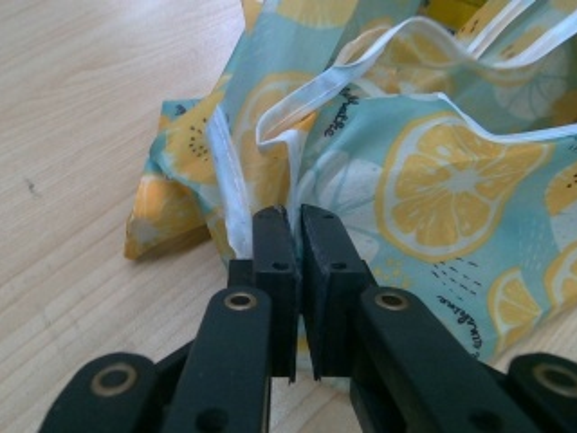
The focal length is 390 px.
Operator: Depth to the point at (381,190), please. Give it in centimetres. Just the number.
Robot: 12.7
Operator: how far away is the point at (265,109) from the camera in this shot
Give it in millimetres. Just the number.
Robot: 107
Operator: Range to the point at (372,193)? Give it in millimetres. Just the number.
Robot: 127
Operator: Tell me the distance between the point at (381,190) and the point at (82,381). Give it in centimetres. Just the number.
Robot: 10.0
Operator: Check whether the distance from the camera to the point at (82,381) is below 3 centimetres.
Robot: no
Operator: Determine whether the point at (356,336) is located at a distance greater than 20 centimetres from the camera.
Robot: no
